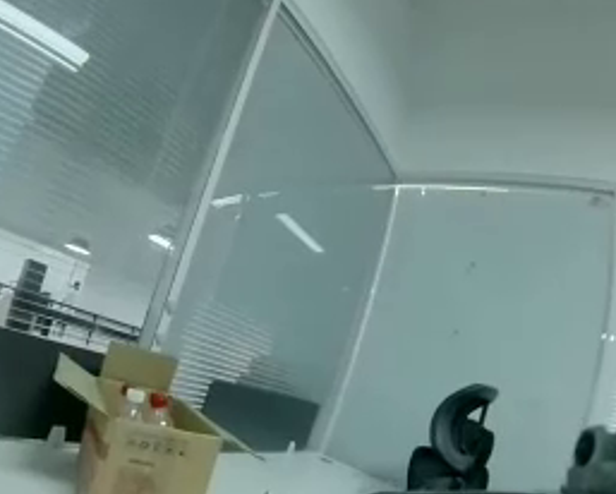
> Which one is more distant from the lens: point (195, 291) or point (319, 468)?
point (319, 468)
> Nearer to camera: point (391, 193), or point (34, 49)?
point (34, 49)
> At what distance from the camera does point (334, 125) appear? Roughly is fine.
about 1.7 metres
> Report the depth value at point (77, 334). Roughly is fine.
about 0.7 metres
